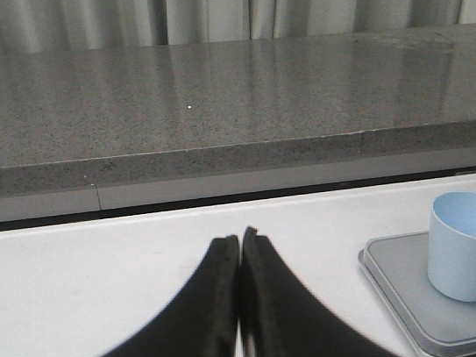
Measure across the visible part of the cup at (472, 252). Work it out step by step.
Real size ≈ 10.2 cm
Opposite edges: (471, 302), (475, 192)
Size in the image = sqrt((475 - 471)^2 + (302 - 192)^2) = 110 px
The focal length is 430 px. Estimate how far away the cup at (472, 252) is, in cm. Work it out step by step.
Depth = focal length * real size / size in the image = 430 * 10.2 / 110 = 39.9 cm
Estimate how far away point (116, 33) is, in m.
1.13
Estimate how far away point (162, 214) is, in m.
0.61
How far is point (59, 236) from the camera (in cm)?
57.1
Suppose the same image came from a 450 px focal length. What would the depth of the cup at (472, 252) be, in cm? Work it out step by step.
Depth = focal length * real size / size in the image = 450 * 10.2 / 110 = 41.7 cm
